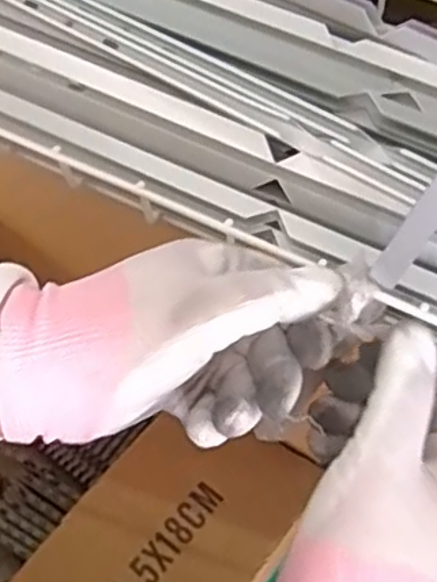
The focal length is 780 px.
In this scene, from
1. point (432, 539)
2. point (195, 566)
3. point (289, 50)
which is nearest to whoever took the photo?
point (432, 539)

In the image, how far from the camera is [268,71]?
0.37 meters

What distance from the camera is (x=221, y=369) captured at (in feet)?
1.14

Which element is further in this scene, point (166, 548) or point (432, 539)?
point (166, 548)

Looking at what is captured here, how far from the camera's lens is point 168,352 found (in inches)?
11.40

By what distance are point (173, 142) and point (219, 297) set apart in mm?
104

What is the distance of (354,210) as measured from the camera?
0.34 m

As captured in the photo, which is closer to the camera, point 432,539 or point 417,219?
point 417,219

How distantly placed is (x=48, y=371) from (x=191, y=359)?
5.2 centimetres

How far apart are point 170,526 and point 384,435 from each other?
23.8 centimetres

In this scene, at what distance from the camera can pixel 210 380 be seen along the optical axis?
349mm

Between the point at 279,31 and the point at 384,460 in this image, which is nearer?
the point at 384,460

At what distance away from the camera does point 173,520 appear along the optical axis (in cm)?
50.1

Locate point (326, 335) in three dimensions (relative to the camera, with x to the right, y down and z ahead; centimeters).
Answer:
(4.5, 1.8, 32.9)

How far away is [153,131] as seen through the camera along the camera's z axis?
36.8 centimetres

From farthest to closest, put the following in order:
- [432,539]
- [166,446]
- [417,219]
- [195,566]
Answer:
[166,446] > [195,566] > [432,539] > [417,219]

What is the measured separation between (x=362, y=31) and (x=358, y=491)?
213 millimetres

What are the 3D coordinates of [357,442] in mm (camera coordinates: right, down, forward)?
(53, 57, 303)

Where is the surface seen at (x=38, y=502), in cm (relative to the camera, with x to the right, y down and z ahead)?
(-13.6, 15.8, 61.9)

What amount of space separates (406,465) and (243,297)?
89mm

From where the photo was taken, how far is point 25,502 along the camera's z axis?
0.62 m

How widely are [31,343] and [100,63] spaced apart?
15.7 cm

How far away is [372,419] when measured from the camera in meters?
0.30
